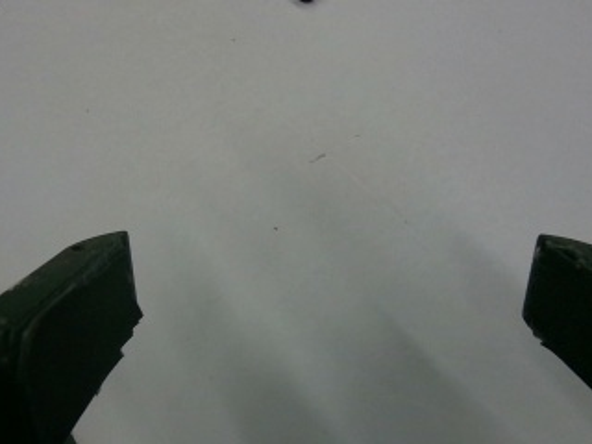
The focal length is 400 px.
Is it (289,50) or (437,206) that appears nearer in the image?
(437,206)

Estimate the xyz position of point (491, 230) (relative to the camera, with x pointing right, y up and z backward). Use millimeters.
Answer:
(71, -3, -145)

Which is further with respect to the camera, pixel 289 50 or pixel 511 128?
pixel 289 50

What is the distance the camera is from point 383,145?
16.3cm

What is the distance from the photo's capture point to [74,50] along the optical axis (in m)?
0.193

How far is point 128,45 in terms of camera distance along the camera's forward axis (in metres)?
0.194

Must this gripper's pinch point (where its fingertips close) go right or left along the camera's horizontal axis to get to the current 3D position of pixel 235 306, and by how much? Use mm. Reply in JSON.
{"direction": "left", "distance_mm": 29}

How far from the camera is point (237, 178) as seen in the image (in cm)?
15.7

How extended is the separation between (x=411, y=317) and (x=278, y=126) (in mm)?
92

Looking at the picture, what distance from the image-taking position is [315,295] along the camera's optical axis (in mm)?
136

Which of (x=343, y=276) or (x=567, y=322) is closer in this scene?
(x=567, y=322)

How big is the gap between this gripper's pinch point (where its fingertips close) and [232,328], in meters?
0.045

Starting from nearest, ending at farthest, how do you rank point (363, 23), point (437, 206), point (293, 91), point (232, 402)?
point (232, 402)
point (437, 206)
point (293, 91)
point (363, 23)

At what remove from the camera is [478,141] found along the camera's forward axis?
0.535ft

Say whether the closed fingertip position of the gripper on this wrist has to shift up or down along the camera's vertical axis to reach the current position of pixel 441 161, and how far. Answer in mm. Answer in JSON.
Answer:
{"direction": "up", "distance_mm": 30}

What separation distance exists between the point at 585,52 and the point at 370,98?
0.106 m

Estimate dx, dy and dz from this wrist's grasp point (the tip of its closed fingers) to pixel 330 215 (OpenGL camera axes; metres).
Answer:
(0.004, 0.009, -0.037)

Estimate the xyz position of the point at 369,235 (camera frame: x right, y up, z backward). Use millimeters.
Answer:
(26, -5, -145)

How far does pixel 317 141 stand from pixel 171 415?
0.365 feet

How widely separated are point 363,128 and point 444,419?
0.360 ft

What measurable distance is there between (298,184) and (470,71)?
9.8 centimetres

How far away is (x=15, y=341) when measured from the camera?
5.4 cm

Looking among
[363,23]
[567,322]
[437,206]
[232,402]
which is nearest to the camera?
[567,322]

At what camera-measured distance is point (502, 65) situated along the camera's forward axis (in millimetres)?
183

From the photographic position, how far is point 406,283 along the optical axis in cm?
13.7

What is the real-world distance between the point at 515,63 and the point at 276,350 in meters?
0.165

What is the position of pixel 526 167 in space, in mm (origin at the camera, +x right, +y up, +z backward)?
(90, 21, -157)
